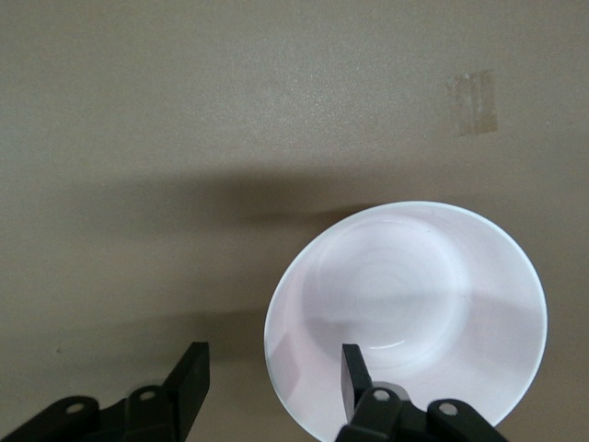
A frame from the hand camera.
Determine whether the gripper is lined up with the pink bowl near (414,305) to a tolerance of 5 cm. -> no
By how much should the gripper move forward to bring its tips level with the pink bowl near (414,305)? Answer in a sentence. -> The pink bowl near (414,305) is 2.8 cm ahead.
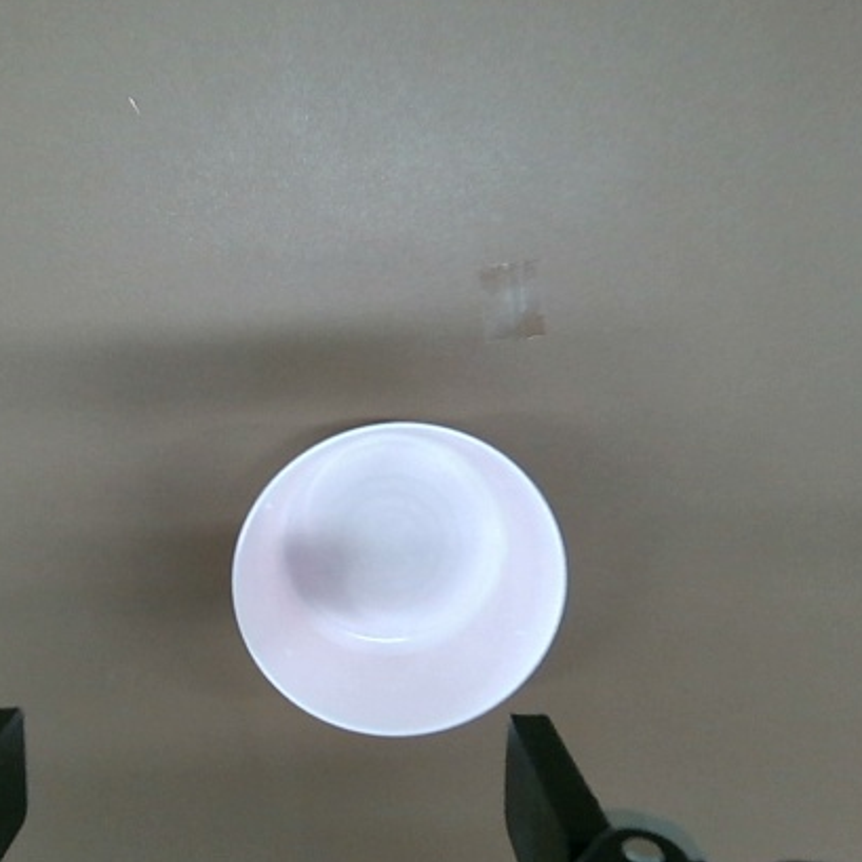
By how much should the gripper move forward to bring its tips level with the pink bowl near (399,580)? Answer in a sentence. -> The pink bowl near (399,580) is 17.1 cm ahead.
